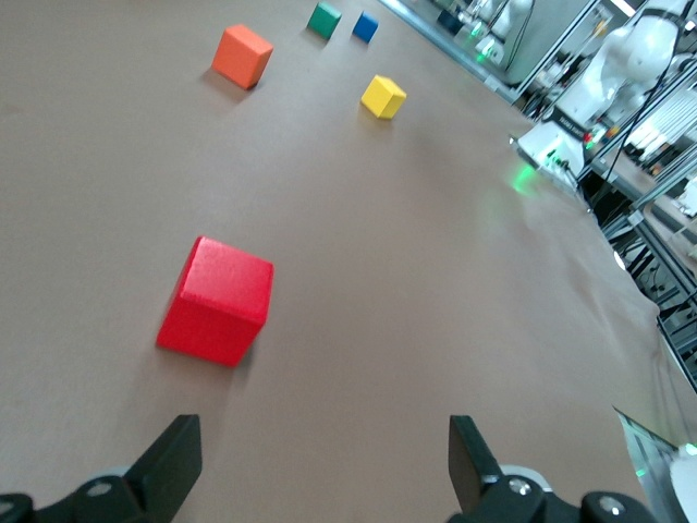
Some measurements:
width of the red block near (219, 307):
2.0 in
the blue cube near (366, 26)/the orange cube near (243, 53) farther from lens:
The blue cube
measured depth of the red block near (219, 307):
8.9 in
